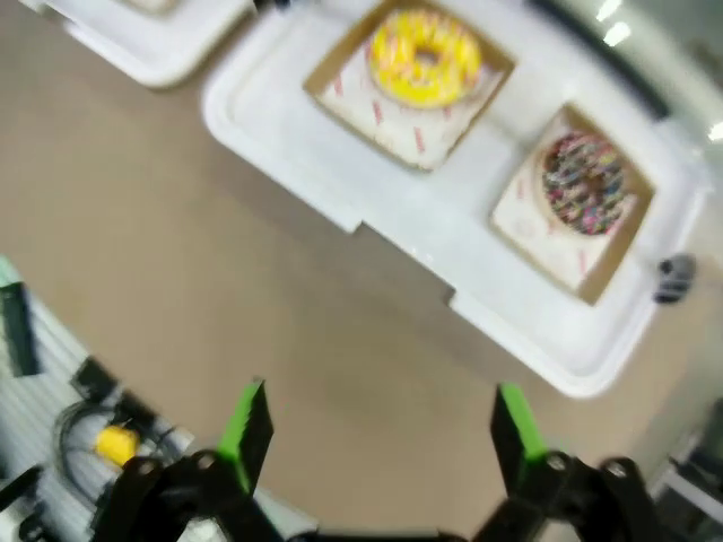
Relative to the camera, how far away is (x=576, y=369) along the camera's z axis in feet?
1.143

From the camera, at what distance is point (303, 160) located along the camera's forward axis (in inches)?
13.10

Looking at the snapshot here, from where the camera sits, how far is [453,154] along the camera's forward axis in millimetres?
333

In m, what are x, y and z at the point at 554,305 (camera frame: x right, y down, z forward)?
(0.176, 0.023, 0.349)

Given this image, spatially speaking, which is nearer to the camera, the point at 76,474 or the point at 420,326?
the point at 420,326

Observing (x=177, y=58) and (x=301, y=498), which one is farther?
(x=301, y=498)

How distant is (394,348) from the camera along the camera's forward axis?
0.358m

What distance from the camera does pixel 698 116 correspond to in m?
0.298

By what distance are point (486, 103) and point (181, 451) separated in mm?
569

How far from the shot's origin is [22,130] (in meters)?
0.331

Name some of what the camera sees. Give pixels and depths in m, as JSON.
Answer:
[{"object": "sprinkled donut", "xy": [584, 182], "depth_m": 0.307}, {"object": "yellow donut", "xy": [428, 51], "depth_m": 0.307}]

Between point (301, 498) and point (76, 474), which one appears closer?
point (301, 498)

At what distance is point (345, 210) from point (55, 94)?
361 millimetres

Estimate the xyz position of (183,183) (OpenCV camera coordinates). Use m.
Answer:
(-0.163, -0.088, 0.342)

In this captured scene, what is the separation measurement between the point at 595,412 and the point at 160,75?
21.33 inches

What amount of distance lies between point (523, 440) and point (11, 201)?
52.2 centimetres

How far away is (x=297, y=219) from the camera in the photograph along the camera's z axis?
0.347 m

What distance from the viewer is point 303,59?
0.325 meters
